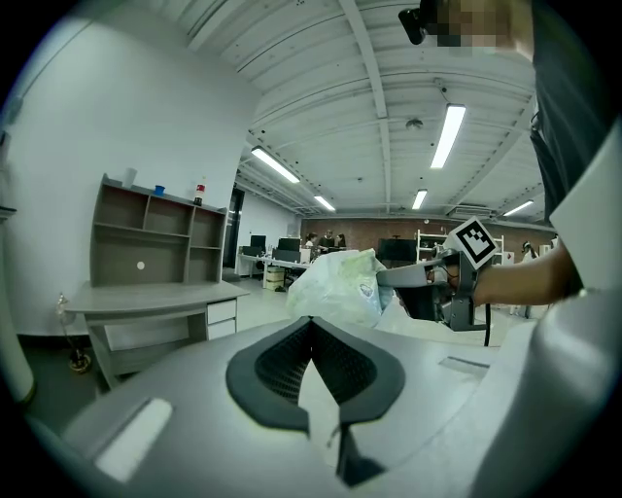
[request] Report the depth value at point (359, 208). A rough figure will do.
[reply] 16 ft
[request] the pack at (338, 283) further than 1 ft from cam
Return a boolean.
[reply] False
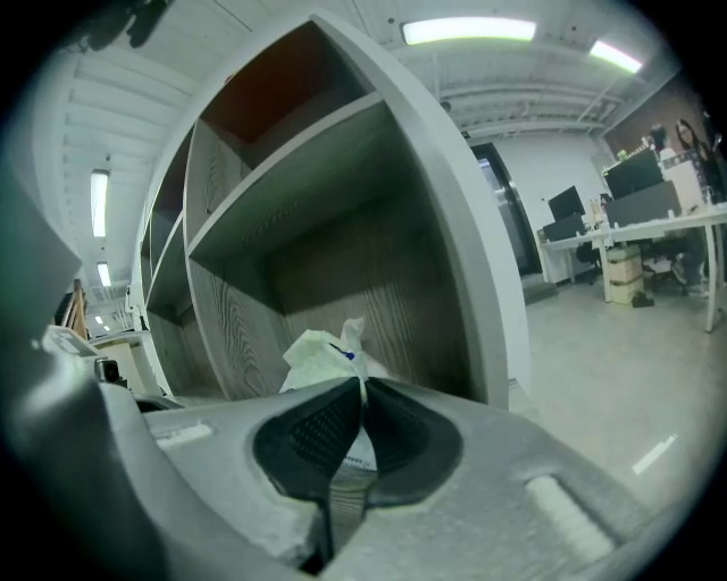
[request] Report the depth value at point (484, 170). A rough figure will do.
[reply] 7 ft
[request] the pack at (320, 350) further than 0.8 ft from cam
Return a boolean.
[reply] False
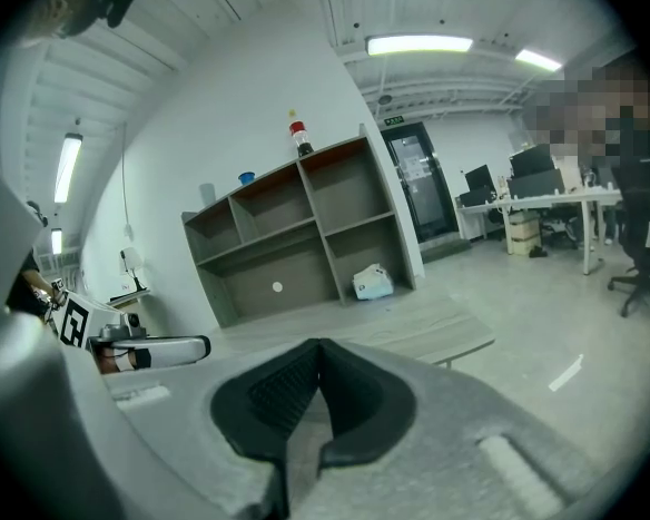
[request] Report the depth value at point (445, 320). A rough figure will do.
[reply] 1 ft
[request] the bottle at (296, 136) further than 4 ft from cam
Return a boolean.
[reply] False
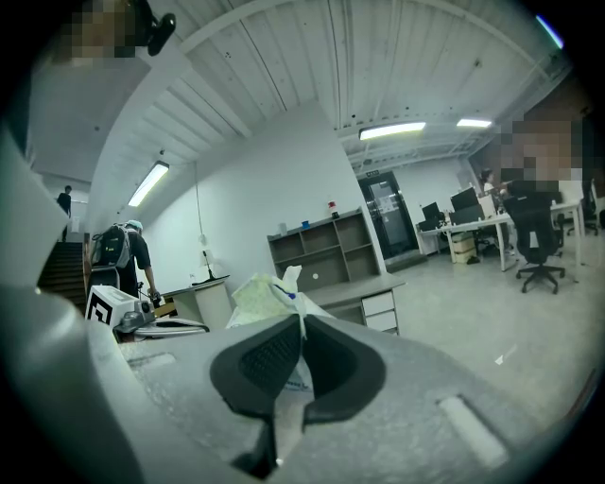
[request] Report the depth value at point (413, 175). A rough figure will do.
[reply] 11 ft
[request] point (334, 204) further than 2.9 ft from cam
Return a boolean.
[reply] True
